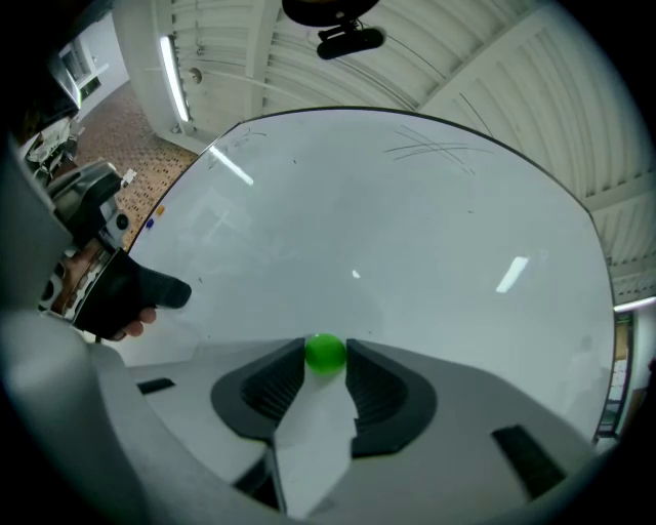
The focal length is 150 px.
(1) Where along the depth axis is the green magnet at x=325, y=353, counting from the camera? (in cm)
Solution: 10.8cm
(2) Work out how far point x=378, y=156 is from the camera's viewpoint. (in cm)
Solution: 19.3cm
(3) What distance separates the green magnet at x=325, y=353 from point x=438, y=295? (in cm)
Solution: 10.4cm
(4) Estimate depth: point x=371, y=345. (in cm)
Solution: 10.8cm
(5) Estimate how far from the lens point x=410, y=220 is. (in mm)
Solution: 144mm
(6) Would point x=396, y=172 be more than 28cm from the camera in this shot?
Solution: no
